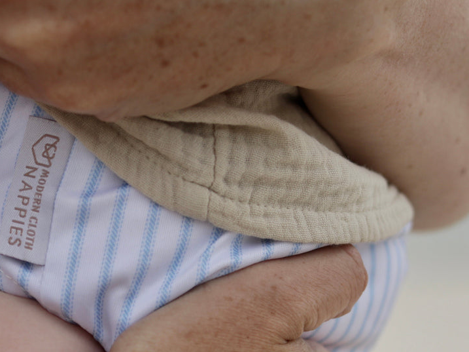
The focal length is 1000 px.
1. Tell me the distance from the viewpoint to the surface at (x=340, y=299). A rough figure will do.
about 11 in
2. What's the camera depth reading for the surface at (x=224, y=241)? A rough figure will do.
about 11 in
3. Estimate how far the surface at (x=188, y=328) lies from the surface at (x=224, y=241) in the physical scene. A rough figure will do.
about 1 in
